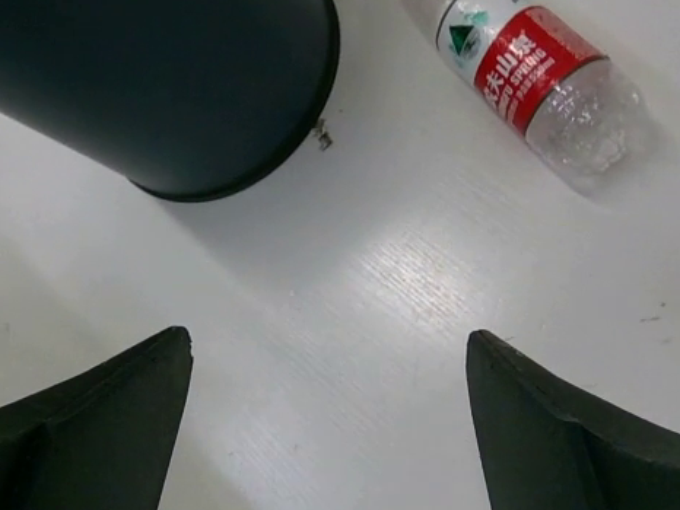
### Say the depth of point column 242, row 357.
0.42 metres.

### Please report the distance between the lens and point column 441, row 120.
0.40 metres.

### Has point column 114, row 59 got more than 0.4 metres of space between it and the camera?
No.

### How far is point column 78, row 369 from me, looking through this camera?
0.48 metres.

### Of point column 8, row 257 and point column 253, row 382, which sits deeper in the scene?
Point column 8, row 257.

